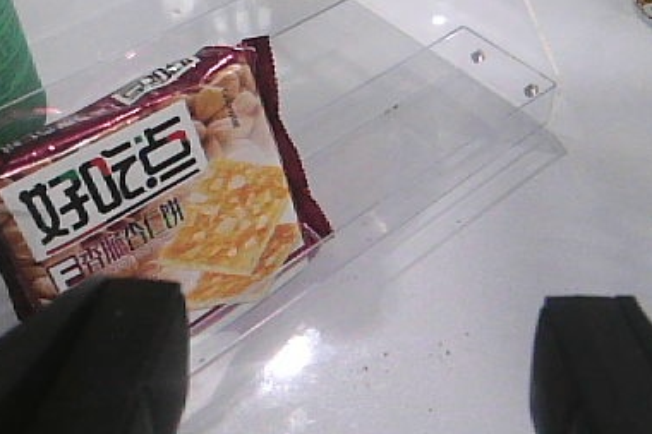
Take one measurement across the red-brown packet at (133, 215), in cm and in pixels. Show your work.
True size ≈ 13.7 cm
Edges: (3, 273), (293, 145)
Apparent size = √((293 - 3)² + (273 - 145)²) = 317 px
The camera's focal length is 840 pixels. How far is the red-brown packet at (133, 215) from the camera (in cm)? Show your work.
Depth = focal length · true size / apparent size = 840 · 13.7 / 317 = 36.3 cm
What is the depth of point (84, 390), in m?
0.089
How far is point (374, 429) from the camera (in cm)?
37.9
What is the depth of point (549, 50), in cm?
57.1
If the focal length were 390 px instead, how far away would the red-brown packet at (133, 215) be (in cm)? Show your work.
Depth = focal length · true size / apparent size = 390 · 13.7 / 317 = 16.9 cm
